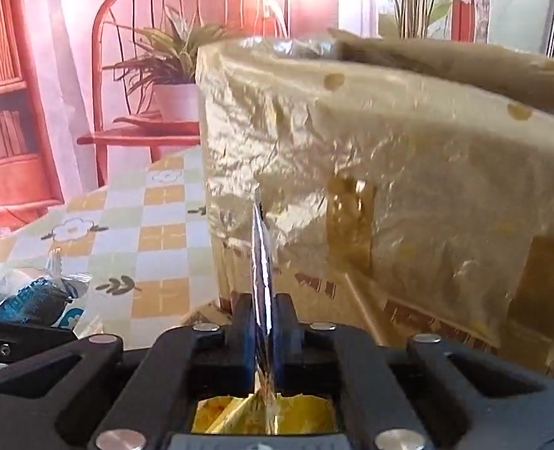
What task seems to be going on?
The gripper seems to be picking up or moving a shiny wrapped packet near the container.

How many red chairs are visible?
There is one red chair.

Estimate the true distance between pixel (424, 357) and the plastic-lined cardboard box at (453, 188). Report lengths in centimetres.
14 centimetres

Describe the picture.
A black gripper holds a shiny, thin packet beside a large brown box-like container with a glossy surface, on a checkered table with a red chair and potted plant behind.

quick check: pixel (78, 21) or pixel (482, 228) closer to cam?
Pixel (482, 228)

